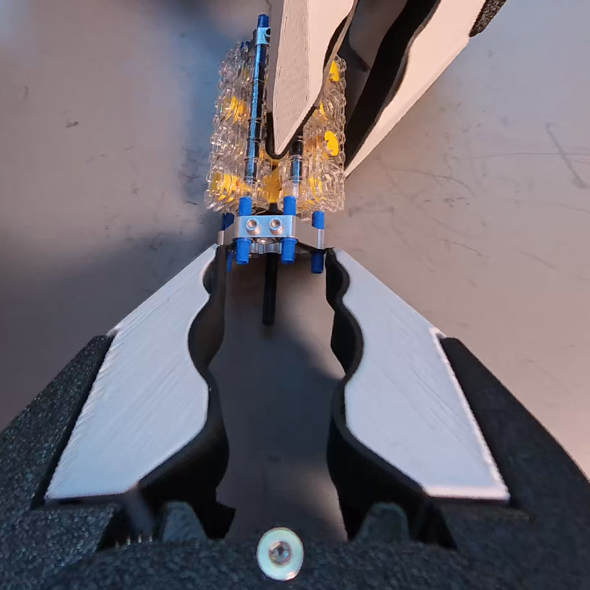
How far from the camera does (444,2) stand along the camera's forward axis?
0.133 metres

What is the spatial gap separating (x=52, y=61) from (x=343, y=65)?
147mm

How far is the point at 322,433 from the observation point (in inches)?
5.72

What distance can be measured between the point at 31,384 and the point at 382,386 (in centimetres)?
14.4

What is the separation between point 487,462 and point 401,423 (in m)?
0.015

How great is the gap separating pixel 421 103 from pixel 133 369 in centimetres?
16.1

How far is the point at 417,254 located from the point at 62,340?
0.146 meters

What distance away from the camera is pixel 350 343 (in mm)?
102

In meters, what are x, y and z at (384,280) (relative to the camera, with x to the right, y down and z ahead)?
(0.035, -0.005, 0.158)

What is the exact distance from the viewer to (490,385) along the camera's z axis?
8.3 centimetres

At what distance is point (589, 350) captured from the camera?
0.480ft

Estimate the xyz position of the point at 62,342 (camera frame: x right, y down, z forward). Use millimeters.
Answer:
(-94, 19, 160)

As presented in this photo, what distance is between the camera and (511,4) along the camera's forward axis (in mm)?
185

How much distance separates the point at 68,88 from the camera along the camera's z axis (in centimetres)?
19.2

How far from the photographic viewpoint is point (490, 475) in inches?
2.62

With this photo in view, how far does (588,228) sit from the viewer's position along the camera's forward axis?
0.157 m

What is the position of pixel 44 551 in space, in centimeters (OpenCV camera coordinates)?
(-3.4, 3.5, 5.4)
